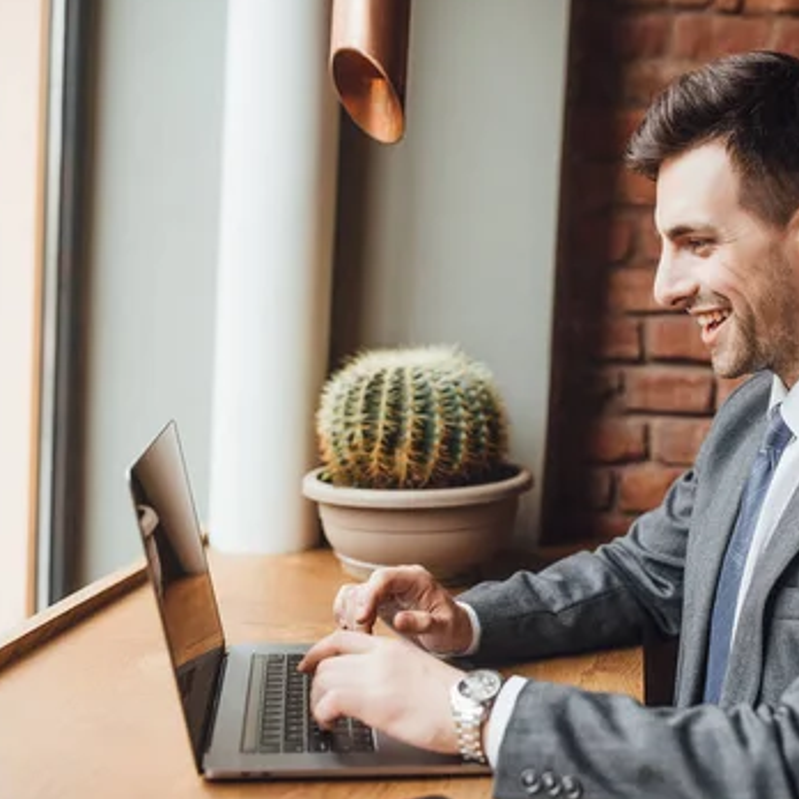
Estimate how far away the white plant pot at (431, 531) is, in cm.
183.6
